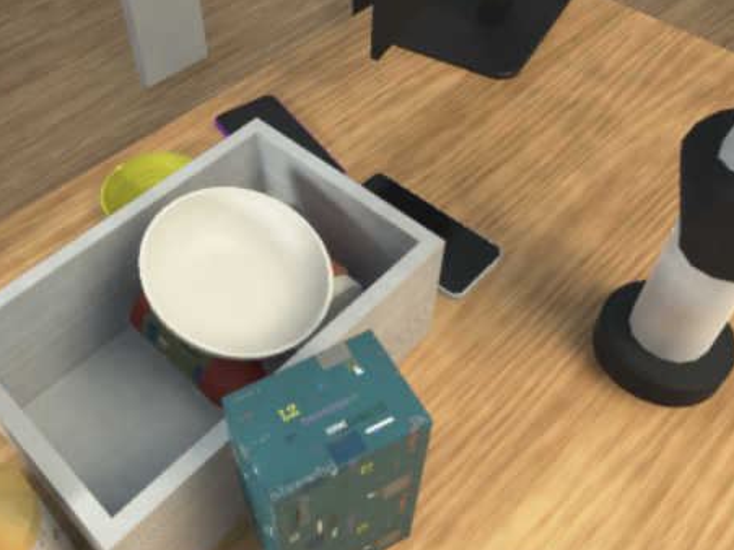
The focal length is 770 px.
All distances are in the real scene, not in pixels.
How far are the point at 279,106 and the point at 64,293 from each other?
13.78 inches

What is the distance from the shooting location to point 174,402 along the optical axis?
60.9cm

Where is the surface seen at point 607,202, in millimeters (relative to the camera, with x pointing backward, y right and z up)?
(-759, 230, 71)

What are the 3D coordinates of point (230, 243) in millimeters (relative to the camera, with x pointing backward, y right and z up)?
(-591, -106, 25)

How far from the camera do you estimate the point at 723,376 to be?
2.003 feet

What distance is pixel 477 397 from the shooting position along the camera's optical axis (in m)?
0.63

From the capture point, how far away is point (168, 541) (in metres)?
0.48

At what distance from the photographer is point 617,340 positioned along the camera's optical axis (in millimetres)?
623

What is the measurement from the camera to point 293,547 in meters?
0.45

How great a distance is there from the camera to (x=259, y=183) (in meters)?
0.68

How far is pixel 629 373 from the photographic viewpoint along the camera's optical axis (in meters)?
0.62

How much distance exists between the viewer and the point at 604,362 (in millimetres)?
637

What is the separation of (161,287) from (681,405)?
402 millimetres

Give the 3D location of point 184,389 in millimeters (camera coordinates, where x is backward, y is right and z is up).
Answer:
(-616, -146, -91)
